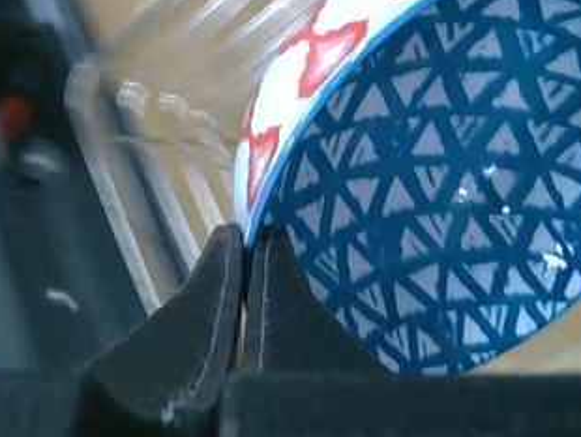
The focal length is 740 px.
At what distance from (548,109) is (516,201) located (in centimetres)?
2.6

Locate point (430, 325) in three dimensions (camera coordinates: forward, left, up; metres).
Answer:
(0.198, -0.037, -0.028)

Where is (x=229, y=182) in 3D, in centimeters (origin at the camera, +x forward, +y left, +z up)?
(46.6, 3.8, 2.3)

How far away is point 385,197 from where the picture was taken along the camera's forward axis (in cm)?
19.3

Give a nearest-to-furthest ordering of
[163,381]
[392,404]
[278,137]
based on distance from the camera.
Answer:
[392,404], [163,381], [278,137]

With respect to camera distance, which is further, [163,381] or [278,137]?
[278,137]

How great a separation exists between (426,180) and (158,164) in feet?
1.07

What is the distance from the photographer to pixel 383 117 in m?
0.18

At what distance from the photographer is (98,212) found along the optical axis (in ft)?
1.72

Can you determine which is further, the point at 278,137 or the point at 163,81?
the point at 163,81

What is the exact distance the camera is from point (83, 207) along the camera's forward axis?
1.737 feet

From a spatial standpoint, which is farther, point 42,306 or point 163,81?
point 42,306

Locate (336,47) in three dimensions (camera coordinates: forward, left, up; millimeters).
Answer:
(125, -8, 30)

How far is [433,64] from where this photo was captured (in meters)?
0.18

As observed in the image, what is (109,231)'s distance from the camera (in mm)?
516

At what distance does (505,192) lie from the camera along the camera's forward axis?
200mm

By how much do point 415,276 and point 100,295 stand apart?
14.24 inches

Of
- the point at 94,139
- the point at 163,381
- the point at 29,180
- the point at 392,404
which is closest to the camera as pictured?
the point at 392,404

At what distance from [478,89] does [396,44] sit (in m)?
0.03

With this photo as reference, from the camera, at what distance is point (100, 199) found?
523 mm

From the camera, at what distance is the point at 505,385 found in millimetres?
35

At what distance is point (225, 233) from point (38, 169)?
0.45m

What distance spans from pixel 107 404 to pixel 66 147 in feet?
1.72
